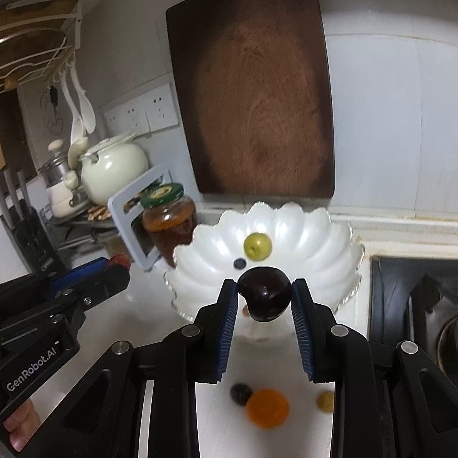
What's the distance from my viewpoint to the dark fruit located at x=265, y=287?

11.3 cm

What's the grasp width for the dark fruit located at x=265, y=287?

2.4 cm

Depth reading at the green fruit located at x=257, y=244?

38.7 cm

what's the real distance the green fruit located at x=257, y=244 to the dark fruit located at x=265, y=287

27.4 cm

